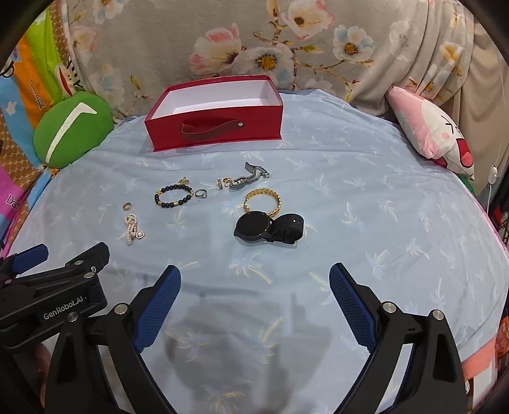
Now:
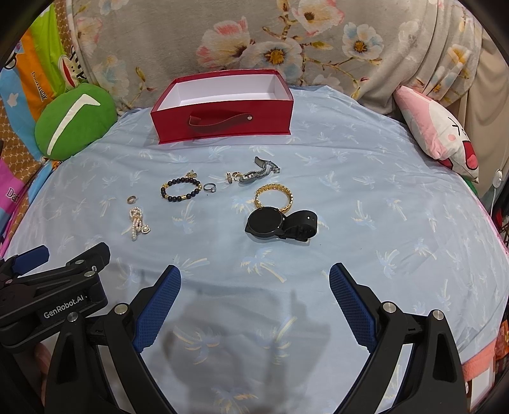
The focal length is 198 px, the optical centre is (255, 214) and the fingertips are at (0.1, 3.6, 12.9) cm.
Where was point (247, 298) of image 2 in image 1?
[236, 299]
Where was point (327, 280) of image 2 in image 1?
[324, 281]
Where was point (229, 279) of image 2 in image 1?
[219, 281]
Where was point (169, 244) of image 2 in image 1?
[163, 248]
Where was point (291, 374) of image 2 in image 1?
[279, 373]
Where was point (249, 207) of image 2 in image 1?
[238, 212]
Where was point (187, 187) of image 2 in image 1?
[179, 193]
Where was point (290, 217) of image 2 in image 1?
[277, 220]
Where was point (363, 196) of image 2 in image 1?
[353, 198]
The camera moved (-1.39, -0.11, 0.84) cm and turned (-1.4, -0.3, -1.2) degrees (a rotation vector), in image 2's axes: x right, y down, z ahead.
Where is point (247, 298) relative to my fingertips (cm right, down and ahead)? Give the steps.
Match in image 1: (236, 299)
Lens distortion: too large to triangulate
Depth ~ 19.8 cm
Right of the camera ~ -0.9 cm
Down from the camera ~ 9.0 cm
Offset = (right, down, depth) - fingertips = (-0.9, 9.0, 19.8) - (0.1, 3.6, 12.9) = (-1.0, 5.4, 6.9) cm
Between the fingers? no
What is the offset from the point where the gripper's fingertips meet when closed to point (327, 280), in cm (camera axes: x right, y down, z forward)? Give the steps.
Match in image 1: (324, 281)
Lens distortion: too large to triangulate
Depth ~ 21.0 cm
Right of the camera ~ 8.4 cm
Down from the camera ~ 7.7 cm
Offset = (right, down, depth) - fingertips = (8.4, 7.7, 21.0) - (0.1, 3.6, 12.9) = (8.3, 4.1, 8.1) cm
Between the fingers? no
